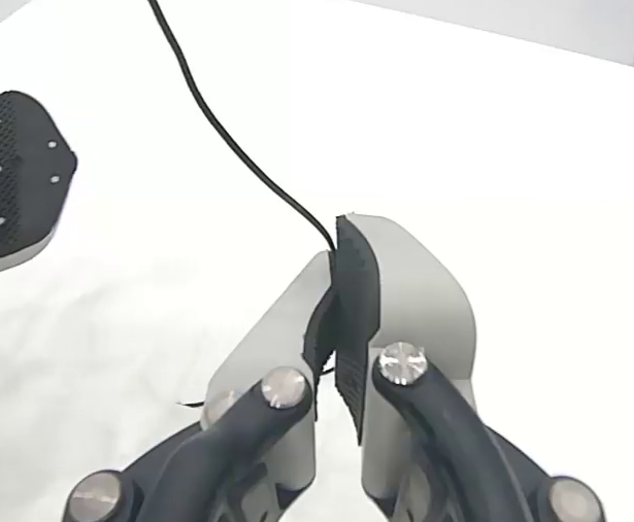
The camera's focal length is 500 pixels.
> How far away from the viewer does pixel 359,78 sit? Round it. Say it as you would aloud.
fifteen inches
> How long would a straight line from pixel 332,166 to pixel 542,13 be? Round it. Say it as you would aloud.
fifty-three inches
> Which is the more faraway one, pixel 542,13 or pixel 629,230?
pixel 542,13
> What's the length of the vector from pixel 242,512 to pixel 230,348? Round it. Say it as you would aloud.
eight inches
> From this vantage point, how far off is pixel 230,348? Round it. Say it as you would aloud.
eleven inches
